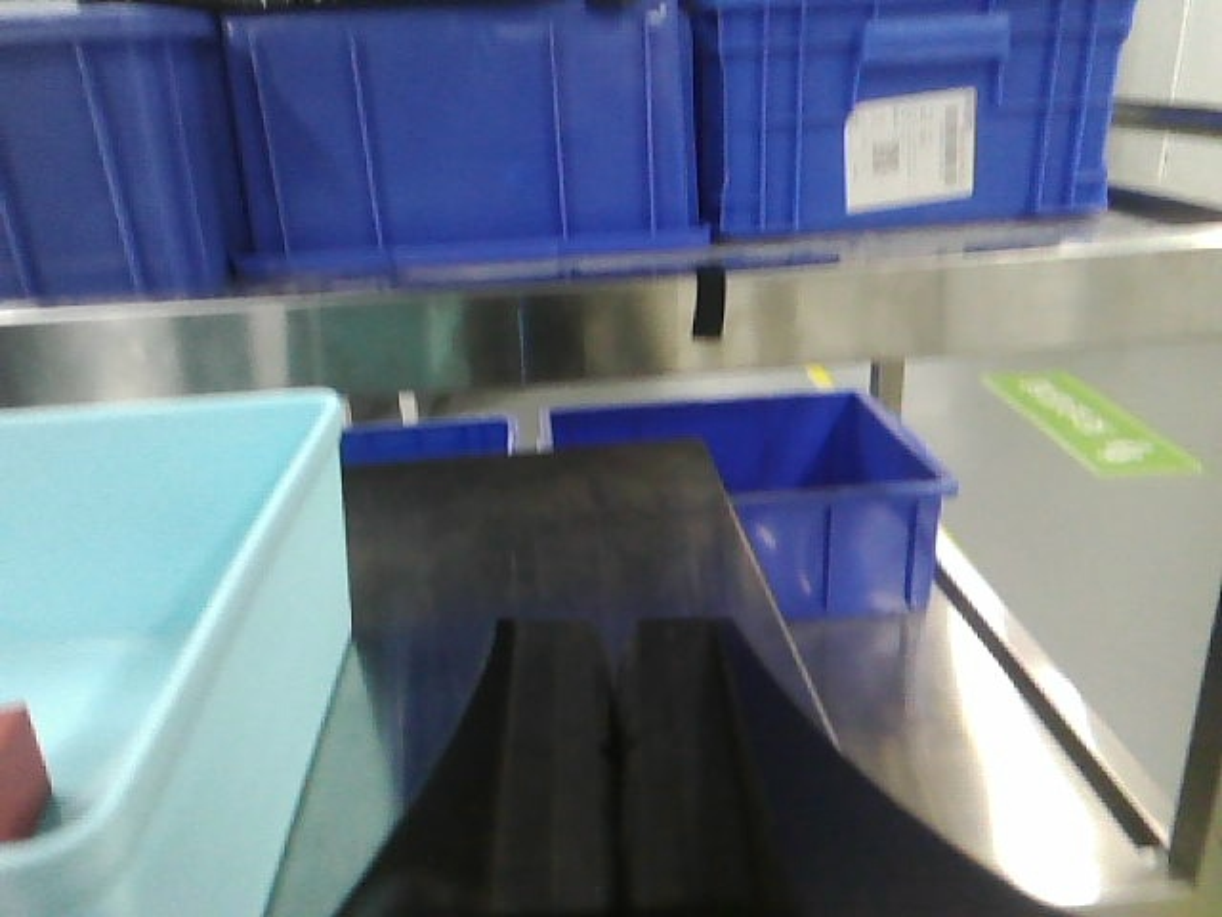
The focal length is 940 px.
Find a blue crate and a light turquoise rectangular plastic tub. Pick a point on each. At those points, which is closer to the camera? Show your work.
Blue crate: pixel (795, 77), depth ≈ 69.1 cm
Light turquoise rectangular plastic tub: pixel (176, 619), depth ≈ 39.7 cm
Compare the depths: 39.7 < 69.1
Closer to the camera: light turquoise rectangular plastic tub
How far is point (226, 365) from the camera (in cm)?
56.1
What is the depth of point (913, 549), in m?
0.994
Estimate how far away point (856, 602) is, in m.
1.010
